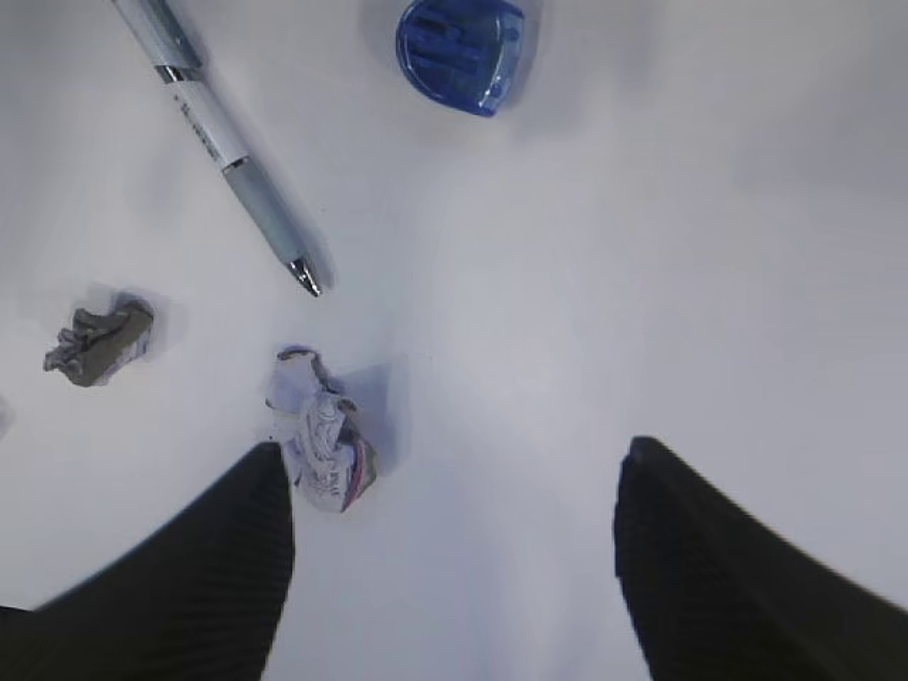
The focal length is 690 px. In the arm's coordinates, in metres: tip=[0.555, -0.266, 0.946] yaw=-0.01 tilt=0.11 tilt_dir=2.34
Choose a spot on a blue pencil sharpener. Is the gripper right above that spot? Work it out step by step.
Blue pencil sharpener: pixel (458, 46)
Where the gripper would land: (472, 243)
Gap right in the picture ~ -0.005 m
Gap up in the picture ~ 0.069 m
Picture right, in the arm's axes = (cos(yaw), sin(yaw)) = (cos(-0.01), sin(-0.01)) = (1.000, -0.010)
Picture up, in the arm's axes = (-sin(yaw), cos(yaw)) = (0.010, 1.000)
Move = gap right * picture right + gap up * picture up = -0.005 * (1.000, -0.010) + 0.069 * (0.010, 1.000) = (-0.004, 0.069) m
Goal = tip + move = (0.555, -0.266) + (-0.004, 0.069) = (0.551, -0.197) m
Distance to move = sqrt((-0.004)**2 + 0.069**2) = 0.069 m
Lined up (within 0.02 m)? 0.069 >= 0.02, so no
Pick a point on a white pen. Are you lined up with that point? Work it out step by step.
White pen: pixel (152, 21)
Where the gripper would land: (472, 243)
Gap right in the picture ~ -0.109 m
Gap up in the picture ~ 0.077 m
Picture right, in the arm's axes = (cos(yaw), sin(yaw)) = (cos(-0.01), sin(-0.01)) = (1.000, -0.010)
Picture up, in the arm's axes = (-sin(yaw), cos(yaw)) = (0.010, 1.000)
Move = gap right * picture right + gap up * picture up = -0.109 * (1.000, -0.010) + 0.077 * (0.010, 1.000) = (-0.108, 0.078) m
Goal = tip + move = (0.555, -0.266) + (-0.108, 0.078) = (0.447, -0.188) m
Distance to move = sqrt((-0.108)**2 + 0.078**2) = 0.133 m
Lined up (within 0.02 m)? 0.133 >= 0.02, so no
